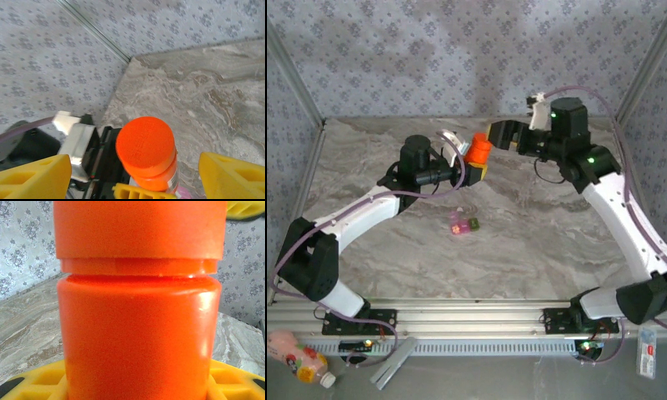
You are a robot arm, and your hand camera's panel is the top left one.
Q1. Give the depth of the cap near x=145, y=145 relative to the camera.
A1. Roughly 133mm from the viewpoint.

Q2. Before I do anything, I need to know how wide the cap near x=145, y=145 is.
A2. 48mm

